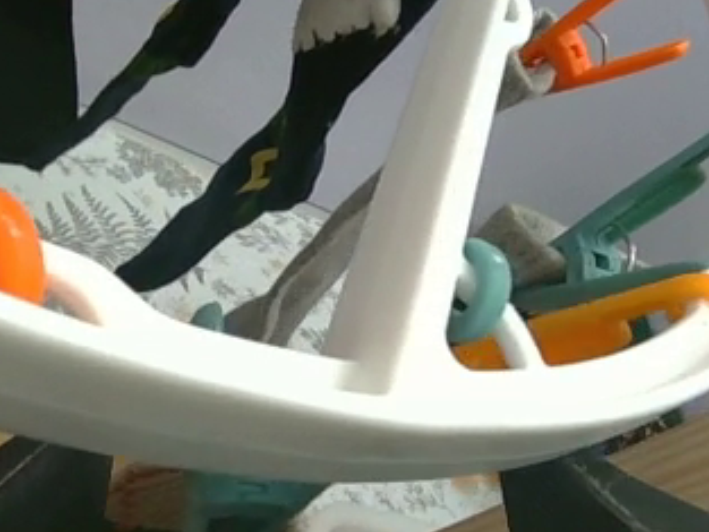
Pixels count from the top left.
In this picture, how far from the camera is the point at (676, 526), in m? 0.094 m
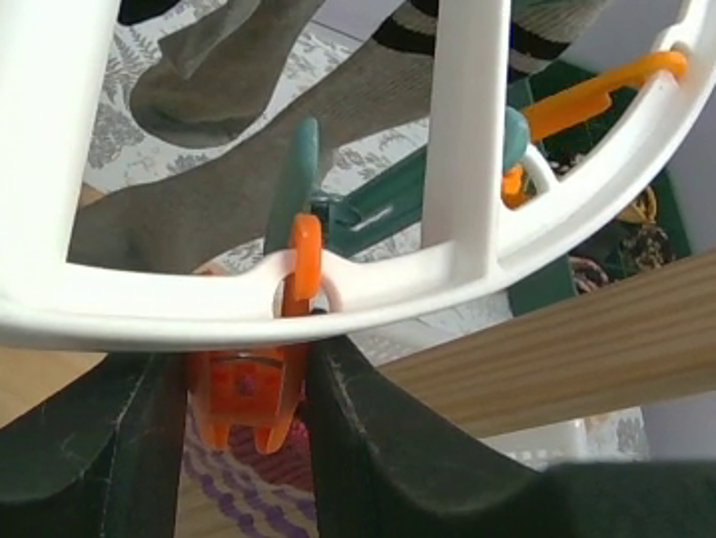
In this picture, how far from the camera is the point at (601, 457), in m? 0.846 m
